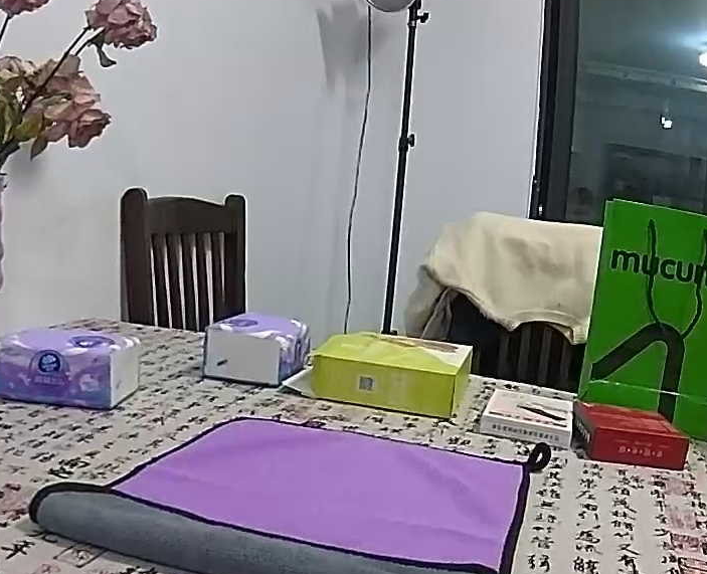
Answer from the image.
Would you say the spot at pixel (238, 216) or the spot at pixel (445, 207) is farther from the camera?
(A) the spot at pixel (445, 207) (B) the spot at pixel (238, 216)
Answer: A
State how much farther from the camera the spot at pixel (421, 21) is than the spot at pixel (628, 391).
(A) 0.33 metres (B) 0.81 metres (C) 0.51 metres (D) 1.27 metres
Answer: D
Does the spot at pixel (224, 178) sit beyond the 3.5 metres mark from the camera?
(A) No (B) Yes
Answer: A
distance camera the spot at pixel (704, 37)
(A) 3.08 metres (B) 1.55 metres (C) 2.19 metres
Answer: C
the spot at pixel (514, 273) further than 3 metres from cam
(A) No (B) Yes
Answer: A
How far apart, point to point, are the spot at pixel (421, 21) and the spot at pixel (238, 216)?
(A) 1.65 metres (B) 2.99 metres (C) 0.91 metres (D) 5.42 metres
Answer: C
